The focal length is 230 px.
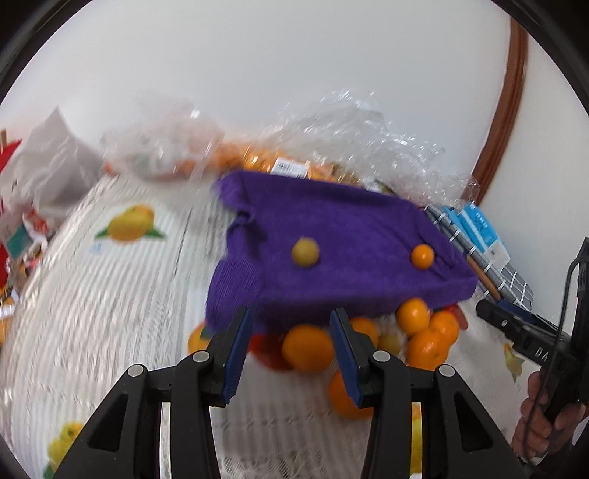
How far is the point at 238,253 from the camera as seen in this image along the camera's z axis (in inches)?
6.63

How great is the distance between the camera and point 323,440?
0.364 feet

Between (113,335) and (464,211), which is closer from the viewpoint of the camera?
(113,335)

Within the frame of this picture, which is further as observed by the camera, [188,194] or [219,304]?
[188,194]

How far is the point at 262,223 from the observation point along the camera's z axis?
25.9cm

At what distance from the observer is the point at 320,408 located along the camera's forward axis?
5.09 inches

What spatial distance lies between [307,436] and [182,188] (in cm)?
31.5

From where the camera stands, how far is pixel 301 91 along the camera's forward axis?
35.6 centimetres

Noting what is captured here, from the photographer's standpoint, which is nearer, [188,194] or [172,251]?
[172,251]

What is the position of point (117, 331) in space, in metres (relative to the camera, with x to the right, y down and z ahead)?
(-0.129, 0.056, 0.126)

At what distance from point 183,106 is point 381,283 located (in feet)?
0.958

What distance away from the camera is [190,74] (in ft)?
0.948

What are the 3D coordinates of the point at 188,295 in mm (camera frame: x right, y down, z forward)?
(-84, 33, 170)

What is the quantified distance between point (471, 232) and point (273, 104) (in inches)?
19.50

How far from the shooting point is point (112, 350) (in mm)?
113

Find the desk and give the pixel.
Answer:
(91, 302)

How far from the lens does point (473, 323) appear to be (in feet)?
0.758

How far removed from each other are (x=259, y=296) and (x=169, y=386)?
87mm
